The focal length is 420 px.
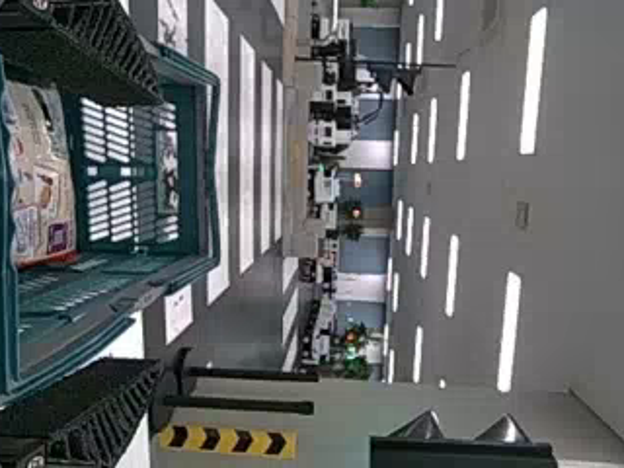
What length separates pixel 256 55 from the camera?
14.549ft

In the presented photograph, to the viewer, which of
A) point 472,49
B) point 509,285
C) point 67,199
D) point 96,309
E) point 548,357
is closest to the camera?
point 96,309

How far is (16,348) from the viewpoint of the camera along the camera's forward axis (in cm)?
19.3

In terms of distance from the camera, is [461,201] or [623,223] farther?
[461,201]

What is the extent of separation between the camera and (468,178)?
584.0 centimetres

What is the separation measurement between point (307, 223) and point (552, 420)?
19.601ft

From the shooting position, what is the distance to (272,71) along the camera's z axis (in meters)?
5.328

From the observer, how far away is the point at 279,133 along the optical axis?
603.8 cm

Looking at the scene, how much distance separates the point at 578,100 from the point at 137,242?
3.533m

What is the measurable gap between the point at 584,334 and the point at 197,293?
2.714 meters

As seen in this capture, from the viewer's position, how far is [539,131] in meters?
3.679

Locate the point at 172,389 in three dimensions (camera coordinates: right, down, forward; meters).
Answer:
(-0.822, 0.917, 2.512)

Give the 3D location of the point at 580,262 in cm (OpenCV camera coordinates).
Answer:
(192.1, 20.3, 296.6)

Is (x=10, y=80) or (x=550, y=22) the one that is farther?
(x=550, y=22)

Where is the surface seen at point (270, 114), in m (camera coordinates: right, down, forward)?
(-0.526, -1.516, 5.343)

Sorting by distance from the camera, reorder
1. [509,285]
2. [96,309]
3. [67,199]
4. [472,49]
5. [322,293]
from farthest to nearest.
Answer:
[322,293] > [472,49] > [509,285] > [67,199] > [96,309]

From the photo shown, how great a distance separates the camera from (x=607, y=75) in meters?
2.706

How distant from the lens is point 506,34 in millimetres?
4616

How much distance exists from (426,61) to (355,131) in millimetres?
2288

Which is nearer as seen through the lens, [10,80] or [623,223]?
[10,80]

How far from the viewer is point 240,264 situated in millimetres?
4181

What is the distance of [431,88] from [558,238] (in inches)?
238.37

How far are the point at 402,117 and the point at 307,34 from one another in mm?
4823
